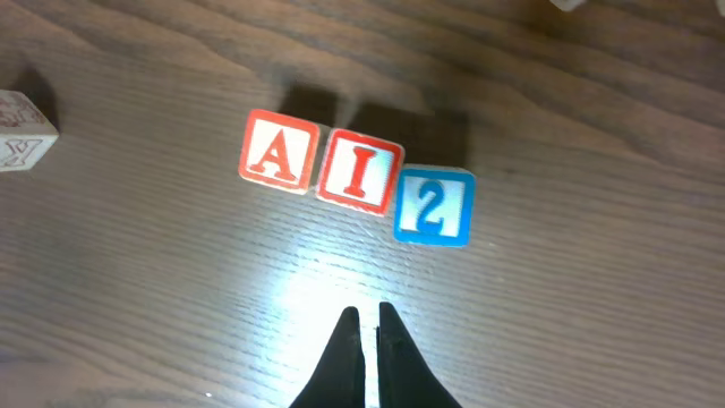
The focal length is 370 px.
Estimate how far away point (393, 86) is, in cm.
16.9
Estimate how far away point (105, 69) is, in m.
0.18
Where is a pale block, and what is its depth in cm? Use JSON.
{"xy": [23, 130], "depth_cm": 17.5}
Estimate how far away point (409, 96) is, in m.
0.17
